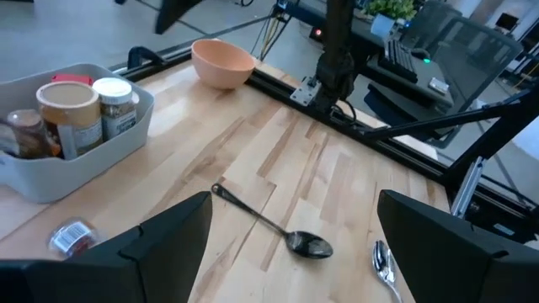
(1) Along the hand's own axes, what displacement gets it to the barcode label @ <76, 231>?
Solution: left: 21 centimeters, down: 11 centimeters, forward: 14 centimeters
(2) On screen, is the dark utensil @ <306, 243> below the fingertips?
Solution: yes
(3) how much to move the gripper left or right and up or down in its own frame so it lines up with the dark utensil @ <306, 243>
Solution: right: 4 centimeters, down: 20 centimeters
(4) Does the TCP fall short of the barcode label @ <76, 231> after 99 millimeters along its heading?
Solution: yes
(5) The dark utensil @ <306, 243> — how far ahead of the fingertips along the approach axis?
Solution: 22 centimeters
